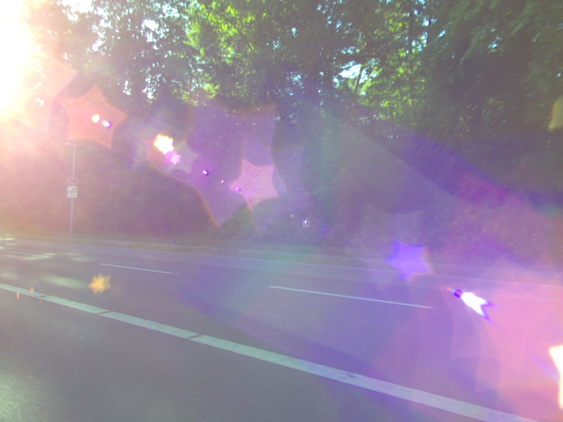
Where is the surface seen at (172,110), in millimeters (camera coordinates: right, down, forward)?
(-6294, -5654, 26936)

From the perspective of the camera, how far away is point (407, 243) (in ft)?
52.2

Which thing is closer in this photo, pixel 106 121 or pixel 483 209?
pixel 483 209

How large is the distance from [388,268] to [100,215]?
2478 centimetres

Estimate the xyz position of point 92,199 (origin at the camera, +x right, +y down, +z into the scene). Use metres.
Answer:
(-13.41, -0.80, 33.00)

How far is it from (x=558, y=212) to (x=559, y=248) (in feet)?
3.14

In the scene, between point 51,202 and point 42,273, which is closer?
point 42,273

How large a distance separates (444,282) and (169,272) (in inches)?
234

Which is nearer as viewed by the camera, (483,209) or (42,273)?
(42,273)

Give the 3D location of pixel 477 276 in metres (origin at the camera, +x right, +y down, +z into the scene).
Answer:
(3.90, 1.27, 9.53)

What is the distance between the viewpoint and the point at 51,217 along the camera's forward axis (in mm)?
32919

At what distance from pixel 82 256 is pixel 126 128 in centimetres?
1741

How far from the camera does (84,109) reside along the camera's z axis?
104ft

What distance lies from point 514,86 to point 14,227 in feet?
116

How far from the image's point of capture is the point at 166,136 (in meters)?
29.4

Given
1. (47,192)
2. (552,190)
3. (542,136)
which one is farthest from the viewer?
(47,192)

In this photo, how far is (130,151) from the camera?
1379 inches

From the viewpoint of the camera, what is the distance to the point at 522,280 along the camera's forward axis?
897cm

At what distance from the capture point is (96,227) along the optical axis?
29.3 metres

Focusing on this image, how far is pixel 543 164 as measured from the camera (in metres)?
14.6

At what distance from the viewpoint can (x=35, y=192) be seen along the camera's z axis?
112 feet

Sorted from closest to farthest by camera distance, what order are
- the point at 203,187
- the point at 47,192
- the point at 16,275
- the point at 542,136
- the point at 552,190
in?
the point at 16,275 < the point at 552,190 < the point at 542,136 < the point at 203,187 < the point at 47,192

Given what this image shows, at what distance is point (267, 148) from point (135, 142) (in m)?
8.69
